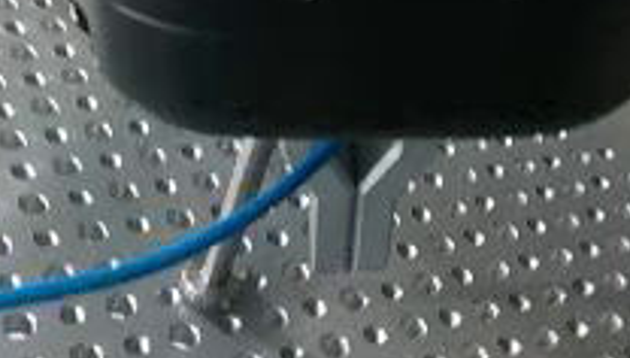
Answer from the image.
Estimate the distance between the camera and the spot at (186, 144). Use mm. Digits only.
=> 311
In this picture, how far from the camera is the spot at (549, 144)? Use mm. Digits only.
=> 369
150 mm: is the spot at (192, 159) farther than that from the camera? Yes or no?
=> yes
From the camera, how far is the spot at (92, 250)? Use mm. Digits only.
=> 268
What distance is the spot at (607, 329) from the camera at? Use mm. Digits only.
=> 306
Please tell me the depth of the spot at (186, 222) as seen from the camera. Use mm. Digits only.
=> 291
